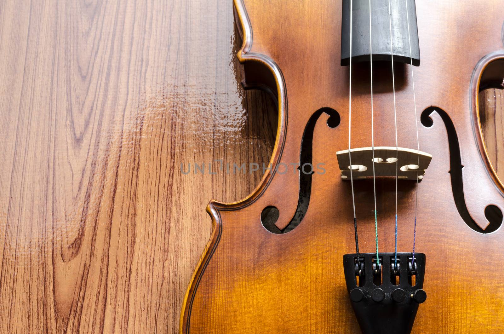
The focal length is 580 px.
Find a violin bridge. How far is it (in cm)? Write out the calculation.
Location: (383, 162)
Edge pixels: (338, 162), (430, 162)
Span in the image = 430 − 338 = 92 px
Real span ≈ 4.5 cm
Distance = focal length × real span ÷ span in the image = 580 × 4.5 ÷ 92 = 28.4 cm
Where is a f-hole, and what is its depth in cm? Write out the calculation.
Location: (302, 175)
Edge pixels: (279, 233), (327, 108)
Span in the image = √((327 − 279)² + (233 − 108)²) = 134 px
Real span ≈ 7.0 cm
Distance = focal length × real span ÷ span in the image = 580 × 7.0 ÷ 134 = 30.3 cm
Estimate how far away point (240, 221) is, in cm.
28.8
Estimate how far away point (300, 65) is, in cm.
33.0
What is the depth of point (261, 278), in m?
0.279
